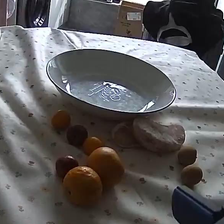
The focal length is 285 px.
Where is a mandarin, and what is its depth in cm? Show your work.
Pixel: (83, 185)
Edges: (75, 167), (91, 206)
Size in pixels = sqrt((91 - 75)^2 + (206 - 167)^2) = 42 px
Physical size: about 4.1 cm
Distance = focal length * physical size / size in pixels = 285 * 4.1 / 42 = 27.8 cm
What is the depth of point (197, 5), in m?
1.249
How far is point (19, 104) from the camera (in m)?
0.396
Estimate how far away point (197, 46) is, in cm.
130.3
